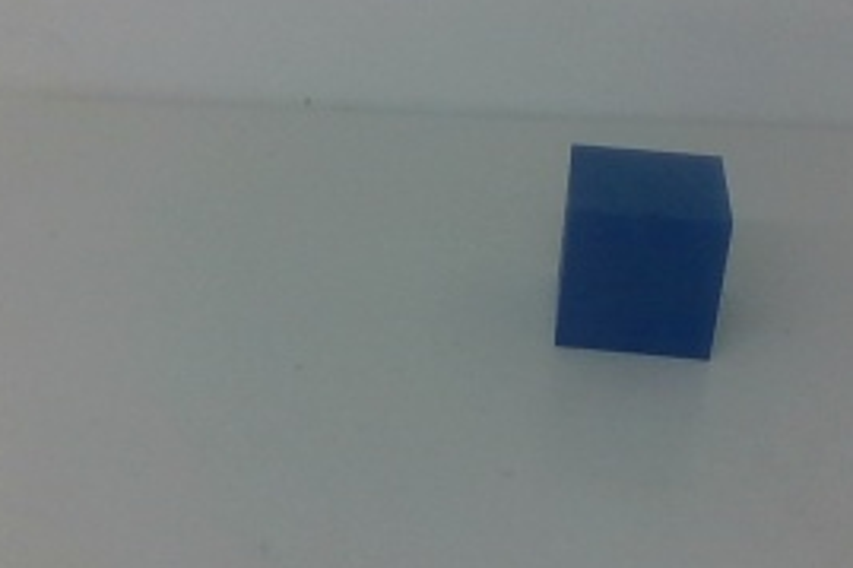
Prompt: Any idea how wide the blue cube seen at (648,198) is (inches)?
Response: 2.0 in wide.

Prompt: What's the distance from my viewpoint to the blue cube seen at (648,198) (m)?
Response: Its depth is about 0.447 m.

